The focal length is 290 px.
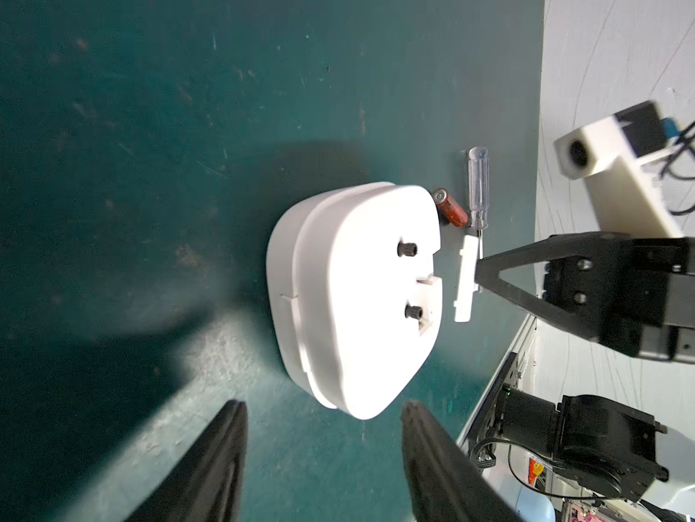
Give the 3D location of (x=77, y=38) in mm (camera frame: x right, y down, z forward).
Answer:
(-69, -53, 68)

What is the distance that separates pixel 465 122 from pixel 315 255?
9.32 inches

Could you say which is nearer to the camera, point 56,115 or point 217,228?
point 56,115

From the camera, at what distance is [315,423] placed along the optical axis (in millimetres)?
154

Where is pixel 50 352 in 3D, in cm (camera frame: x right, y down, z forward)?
(-7.8, 2.2, 7.1)

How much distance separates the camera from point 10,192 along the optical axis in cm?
6.2

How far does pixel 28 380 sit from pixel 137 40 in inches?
3.57

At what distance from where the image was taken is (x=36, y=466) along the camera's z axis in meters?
0.071

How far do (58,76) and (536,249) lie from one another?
0.262m

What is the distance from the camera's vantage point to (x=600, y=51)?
1.583 ft

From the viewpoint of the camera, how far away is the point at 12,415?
0.220 ft

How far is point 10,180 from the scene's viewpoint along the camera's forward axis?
0.062 metres

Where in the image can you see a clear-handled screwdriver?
(478,181)

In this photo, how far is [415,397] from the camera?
241 millimetres

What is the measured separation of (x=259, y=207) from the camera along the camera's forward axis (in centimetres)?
11.4

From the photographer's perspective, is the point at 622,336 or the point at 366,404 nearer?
the point at 366,404

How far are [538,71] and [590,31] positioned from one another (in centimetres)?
9.7

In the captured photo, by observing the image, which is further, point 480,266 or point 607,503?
point 607,503
